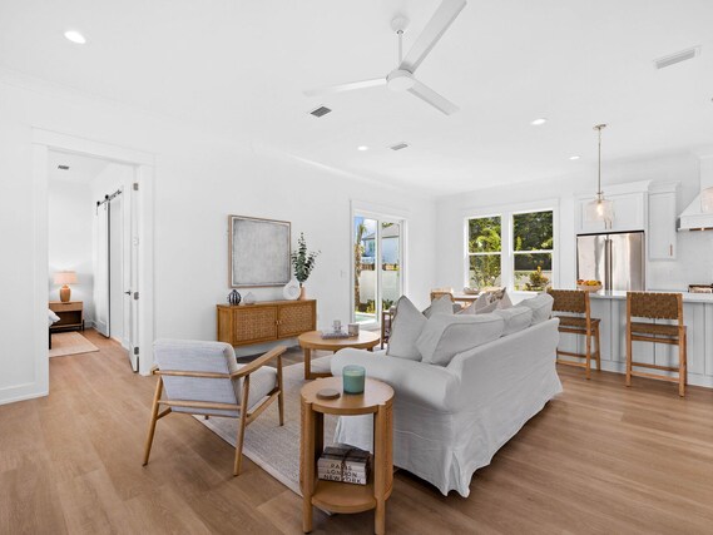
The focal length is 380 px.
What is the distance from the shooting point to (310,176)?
5.69 meters

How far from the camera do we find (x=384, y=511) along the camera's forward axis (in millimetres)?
1659

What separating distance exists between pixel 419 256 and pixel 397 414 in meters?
5.97

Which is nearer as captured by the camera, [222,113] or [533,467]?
[533,467]

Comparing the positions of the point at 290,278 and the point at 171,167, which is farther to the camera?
the point at 290,278

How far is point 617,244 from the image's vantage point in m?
5.70

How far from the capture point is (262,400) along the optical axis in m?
2.65

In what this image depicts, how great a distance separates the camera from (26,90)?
3.28m

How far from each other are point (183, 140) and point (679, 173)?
22.2ft

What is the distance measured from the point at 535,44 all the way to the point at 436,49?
0.72 metres

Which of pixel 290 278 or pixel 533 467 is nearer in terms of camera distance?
pixel 533 467

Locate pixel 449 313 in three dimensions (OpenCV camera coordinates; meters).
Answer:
(0.56, 0.28, 2.28)

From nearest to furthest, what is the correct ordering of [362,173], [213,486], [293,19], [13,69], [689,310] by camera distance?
1. [213,486]
2. [293,19]
3. [13,69]
4. [689,310]
5. [362,173]

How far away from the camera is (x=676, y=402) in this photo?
3305 millimetres

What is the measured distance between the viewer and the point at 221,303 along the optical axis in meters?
4.59

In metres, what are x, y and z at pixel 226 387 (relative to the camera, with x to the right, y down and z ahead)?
(-0.78, 0.72, 2.24)

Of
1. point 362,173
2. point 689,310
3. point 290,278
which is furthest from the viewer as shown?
point 362,173

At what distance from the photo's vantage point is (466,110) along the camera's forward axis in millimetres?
3979

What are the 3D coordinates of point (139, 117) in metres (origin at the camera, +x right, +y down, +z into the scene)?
(-2.27, -1.57, 3.92)

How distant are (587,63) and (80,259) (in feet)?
27.2

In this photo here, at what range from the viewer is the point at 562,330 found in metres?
4.33

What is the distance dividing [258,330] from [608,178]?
19.2ft

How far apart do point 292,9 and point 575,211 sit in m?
5.59
